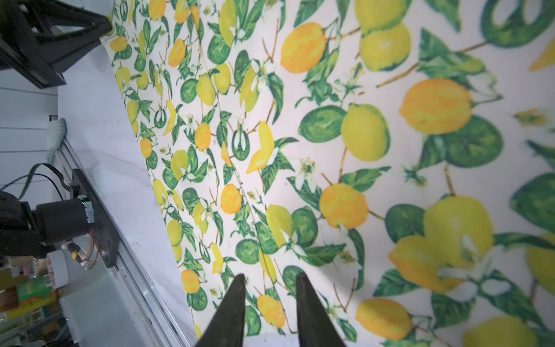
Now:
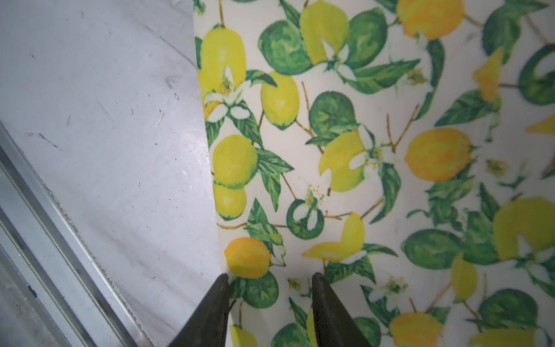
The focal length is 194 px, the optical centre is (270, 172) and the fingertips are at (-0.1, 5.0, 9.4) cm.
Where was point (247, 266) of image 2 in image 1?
[191, 285]
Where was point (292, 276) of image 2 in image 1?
[211, 287]
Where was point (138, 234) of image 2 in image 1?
[169, 280]
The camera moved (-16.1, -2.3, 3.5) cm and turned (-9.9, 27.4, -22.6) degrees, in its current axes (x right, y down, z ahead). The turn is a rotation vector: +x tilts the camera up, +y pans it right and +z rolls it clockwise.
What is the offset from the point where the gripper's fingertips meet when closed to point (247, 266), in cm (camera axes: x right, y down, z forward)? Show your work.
Match in image 1: (191, 285)
Lens distortion: small
Without the rotation = (191, 285) rotated by (9.9, -27.4, 22.6) degrees = (6, 211)
Shift in x = 6 − 247 = -241 px
Pixels from centre = 6 − 270 = -264 px
Depth = (focal length × move right − pixels from centre × move ahead) / shift = (194 × (-16.1) − (-264) × 3.5) / (-241) = (-3123.4 − (-924)) / (-241) = -2199.4 / (-241) = 9.1 cm
Right of the camera ≈ -1.1 cm
Down from the camera ≈ 4.2 cm
From the fingertips = (right, down, depth) − fingertips = (-1.1, 4.2, 9.1) − (-0.1, 5.0, 9.4) = (-1.0, -0.8, -0.3) cm
Between the fingers? yes
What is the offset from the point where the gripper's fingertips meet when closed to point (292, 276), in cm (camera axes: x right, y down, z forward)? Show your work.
Match in image 1: (211, 287)
Lens distortion: small
Without the rotation = (211, 287) rotated by (9.9, -27.4, 22.6) degrees = (43, 219)
Shift in x = 43 − 292 = -249 px
Pixels from centre = 43 − 270 = -227 px
Depth = (focal length × move right − pixels from centre × move ahead) / shift = (194 × (-16.1) − (-227) × 3.5) / (-249) = (-3123.4 − (-794.5)) / (-249) = -2328.9 / (-249) = 9.4 cm
Right of the camera ≈ 1.1 cm
Down from the camera ≈ 4.7 cm
From the fingertips = (right, down, depth) − fingertips = (1.1, 4.7, 9.4) − (-0.1, 5.0, 9.4) = (1.2, -0.3, 0.0) cm
Between the fingers? yes
